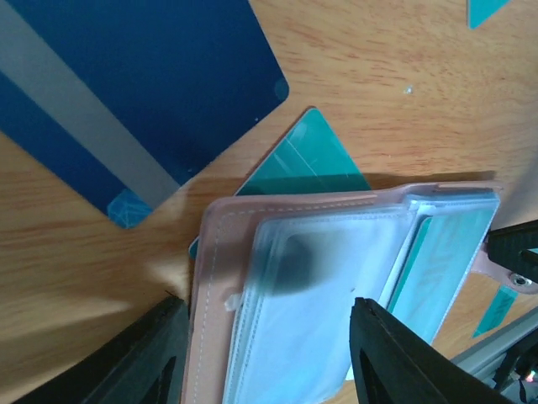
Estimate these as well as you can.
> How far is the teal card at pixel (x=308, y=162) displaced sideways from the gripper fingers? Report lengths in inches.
Close to 0.5 in to the right.
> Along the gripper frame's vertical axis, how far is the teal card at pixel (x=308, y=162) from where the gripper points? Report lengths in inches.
Move the gripper 1.5 in up.
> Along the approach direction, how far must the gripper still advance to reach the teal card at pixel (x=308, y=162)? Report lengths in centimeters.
2.2 cm forward.
